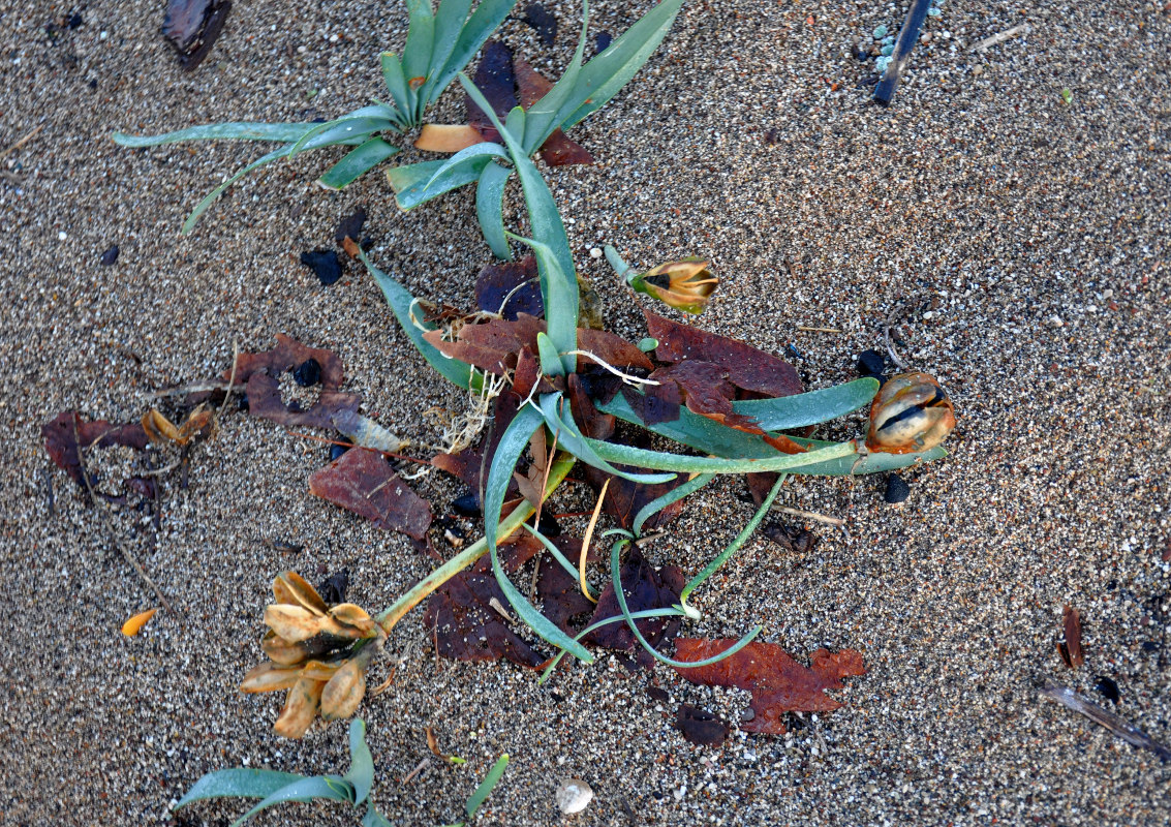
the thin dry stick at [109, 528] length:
83 mm
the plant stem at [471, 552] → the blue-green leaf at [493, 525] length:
27 mm
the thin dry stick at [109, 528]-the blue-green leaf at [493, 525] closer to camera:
the blue-green leaf
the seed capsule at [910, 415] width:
23 mm
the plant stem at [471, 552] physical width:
5 mm
